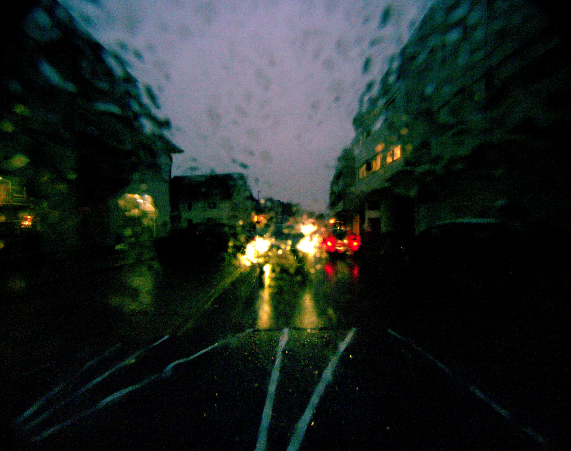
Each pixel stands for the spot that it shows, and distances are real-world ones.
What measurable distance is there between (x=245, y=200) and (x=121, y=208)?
80.9ft

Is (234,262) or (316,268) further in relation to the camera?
(234,262)

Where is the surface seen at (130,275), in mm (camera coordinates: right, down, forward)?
(-5173, 1578, 6642)

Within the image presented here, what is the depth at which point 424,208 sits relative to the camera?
428 inches

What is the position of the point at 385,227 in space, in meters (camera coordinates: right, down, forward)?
(7.37, 0.00, 14.93)

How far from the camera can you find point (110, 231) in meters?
9.74

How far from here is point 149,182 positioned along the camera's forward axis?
41.4 ft

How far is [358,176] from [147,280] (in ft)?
57.1

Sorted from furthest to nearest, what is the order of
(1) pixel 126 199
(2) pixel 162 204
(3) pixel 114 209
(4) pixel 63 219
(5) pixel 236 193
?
(5) pixel 236 193 → (2) pixel 162 204 → (1) pixel 126 199 → (3) pixel 114 209 → (4) pixel 63 219

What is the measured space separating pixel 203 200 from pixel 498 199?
30037 millimetres

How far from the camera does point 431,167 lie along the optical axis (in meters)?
9.08

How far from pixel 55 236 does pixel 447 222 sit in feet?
52.8

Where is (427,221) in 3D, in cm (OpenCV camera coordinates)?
(749, -32, 1069)

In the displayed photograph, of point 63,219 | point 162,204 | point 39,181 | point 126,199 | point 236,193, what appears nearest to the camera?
point 39,181

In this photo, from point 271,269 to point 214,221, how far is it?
29924mm

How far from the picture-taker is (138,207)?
11967 millimetres

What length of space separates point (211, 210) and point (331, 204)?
104 feet

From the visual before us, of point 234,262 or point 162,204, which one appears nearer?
point 234,262

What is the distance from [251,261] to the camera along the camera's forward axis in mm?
9557

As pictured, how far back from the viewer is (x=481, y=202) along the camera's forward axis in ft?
24.9

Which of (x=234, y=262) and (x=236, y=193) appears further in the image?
(x=236, y=193)

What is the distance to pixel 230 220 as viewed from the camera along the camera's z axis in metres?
29.0

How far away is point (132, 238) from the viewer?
12.9 m
